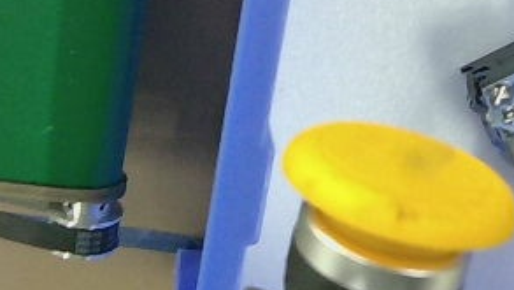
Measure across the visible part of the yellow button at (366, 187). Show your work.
Physical size ≈ 4.3 cm
Edges: (284, 160), (509, 235)
Size in pixels = √((509 − 284)² + (235 − 160)²) = 237 px
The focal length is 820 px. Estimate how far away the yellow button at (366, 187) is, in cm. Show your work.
Distance from the camera = focal length × physical size / size in pixels = 820 × 4.3 / 237 = 14.9 cm
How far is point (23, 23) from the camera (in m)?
0.272
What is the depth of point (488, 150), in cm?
34.2
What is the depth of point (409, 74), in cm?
33.1
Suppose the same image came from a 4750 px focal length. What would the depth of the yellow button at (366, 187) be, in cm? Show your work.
Distance from the camera = focal length × physical size / size in pixels = 4750 × 4.3 / 237 = 86.2 cm
